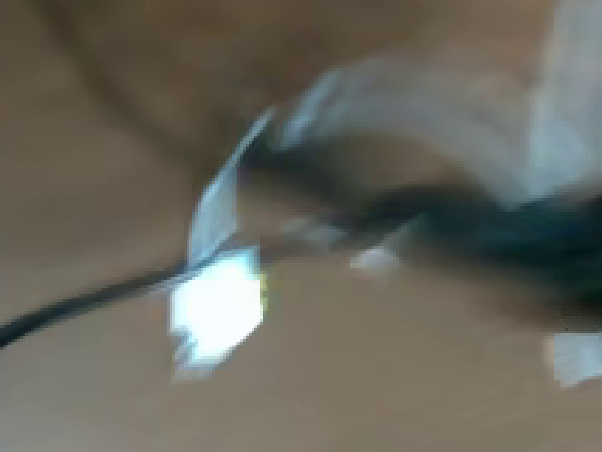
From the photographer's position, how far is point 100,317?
0.859ft

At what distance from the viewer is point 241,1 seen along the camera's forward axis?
0.961 feet

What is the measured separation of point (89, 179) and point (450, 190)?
125 mm

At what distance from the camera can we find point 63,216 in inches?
10.28

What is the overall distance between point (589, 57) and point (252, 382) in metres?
0.188

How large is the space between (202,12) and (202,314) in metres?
0.092

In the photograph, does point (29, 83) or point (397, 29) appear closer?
point (29, 83)

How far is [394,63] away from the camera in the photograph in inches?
12.44

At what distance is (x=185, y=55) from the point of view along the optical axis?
283 millimetres

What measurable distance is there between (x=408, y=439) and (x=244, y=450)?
0.192 feet

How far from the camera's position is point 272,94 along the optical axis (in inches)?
11.58

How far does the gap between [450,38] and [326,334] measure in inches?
4.60

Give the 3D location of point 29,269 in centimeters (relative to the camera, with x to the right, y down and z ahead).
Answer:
(-7.3, 1.2, 25.5)

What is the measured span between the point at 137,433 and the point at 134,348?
0.94 inches

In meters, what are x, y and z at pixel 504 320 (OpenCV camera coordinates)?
(0.073, 0.034, 0.324)

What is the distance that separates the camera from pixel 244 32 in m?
0.292

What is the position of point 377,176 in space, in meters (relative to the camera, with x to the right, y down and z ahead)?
(0.026, -0.016, 0.308)

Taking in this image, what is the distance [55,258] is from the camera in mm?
259

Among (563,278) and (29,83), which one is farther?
(563,278)

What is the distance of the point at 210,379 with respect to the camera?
27.4 cm
